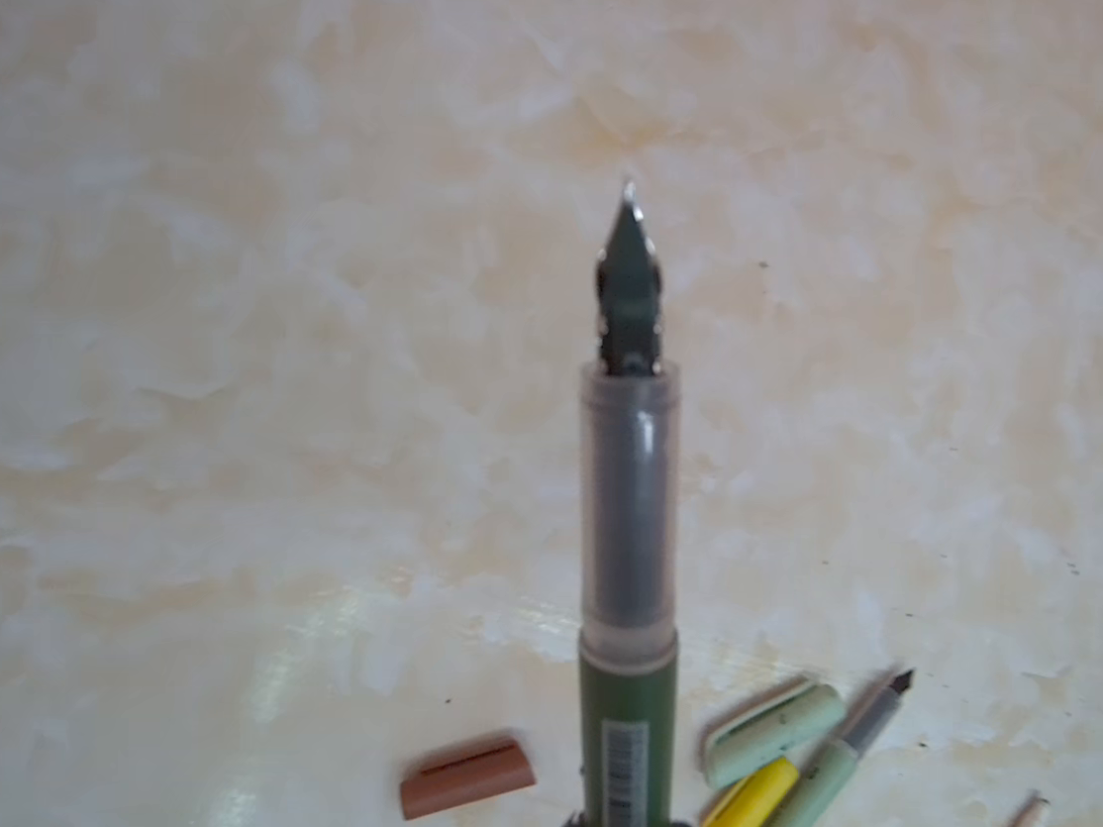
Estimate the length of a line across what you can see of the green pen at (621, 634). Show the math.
Real span ≈ 1.0 cm
Edges: (580, 634), (675, 634)
Span in the image = 675 − 580 = 95 px
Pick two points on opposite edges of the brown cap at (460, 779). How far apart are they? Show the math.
Real span ≈ 4.0 cm
Edges: (400, 798), (526, 760)
Span in the image = √((526 − 400)² + (798 − 760)²) = 132 px
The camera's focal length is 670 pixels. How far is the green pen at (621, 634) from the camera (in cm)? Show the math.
Distance = focal length × real span / span in the image = 670 × 1.0 / 95 = 7.1 cm
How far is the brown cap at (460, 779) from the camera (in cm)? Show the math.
Distance = focal length × real span / span in the image = 670 × 4.0 / 132 = 20.3 cm
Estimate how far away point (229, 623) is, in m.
0.21
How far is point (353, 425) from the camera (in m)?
0.23
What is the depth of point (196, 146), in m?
0.22
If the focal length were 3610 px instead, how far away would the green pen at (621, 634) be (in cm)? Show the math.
Distance = focal length × real span / span in the image = 3610 × 1.0 / 95 = 38.0 cm
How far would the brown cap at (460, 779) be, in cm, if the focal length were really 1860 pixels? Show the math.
Distance = focal length × real span / span in the image = 1860 × 4.0 / 132 = 56.4 cm
